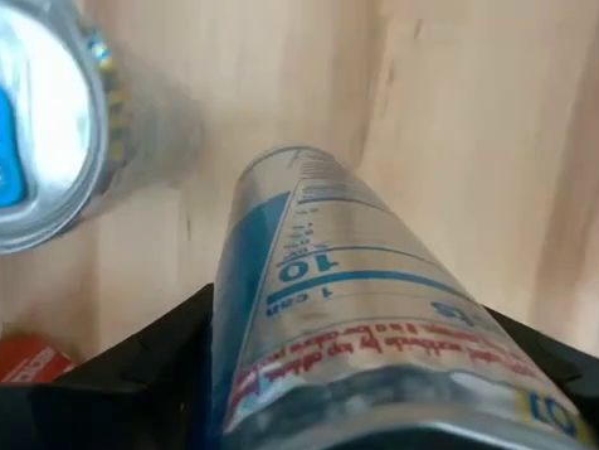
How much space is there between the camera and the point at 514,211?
23.0cm

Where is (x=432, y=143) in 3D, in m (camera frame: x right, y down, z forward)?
(0.070, -0.043, 0.217)

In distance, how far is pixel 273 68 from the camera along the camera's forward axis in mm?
202

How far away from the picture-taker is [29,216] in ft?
0.251

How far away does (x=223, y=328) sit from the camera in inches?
2.92

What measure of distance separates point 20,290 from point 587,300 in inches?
12.67

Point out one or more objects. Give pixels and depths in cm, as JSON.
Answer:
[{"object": "silver-and-blue can", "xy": [356, 328], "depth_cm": 5.9}]

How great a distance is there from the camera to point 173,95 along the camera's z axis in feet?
0.656

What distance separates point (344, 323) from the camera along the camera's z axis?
60 mm

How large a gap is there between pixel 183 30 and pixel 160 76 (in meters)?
0.024

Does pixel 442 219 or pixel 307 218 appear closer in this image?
pixel 307 218

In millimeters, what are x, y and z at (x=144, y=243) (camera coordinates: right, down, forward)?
(-82, 10, 213)

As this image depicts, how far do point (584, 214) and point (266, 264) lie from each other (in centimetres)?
23.0

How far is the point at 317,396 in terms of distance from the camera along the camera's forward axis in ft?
0.169

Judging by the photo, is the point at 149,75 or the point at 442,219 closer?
the point at 149,75

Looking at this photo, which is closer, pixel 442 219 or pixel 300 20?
pixel 300 20

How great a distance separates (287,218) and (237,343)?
35 mm

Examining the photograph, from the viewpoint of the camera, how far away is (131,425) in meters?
0.054
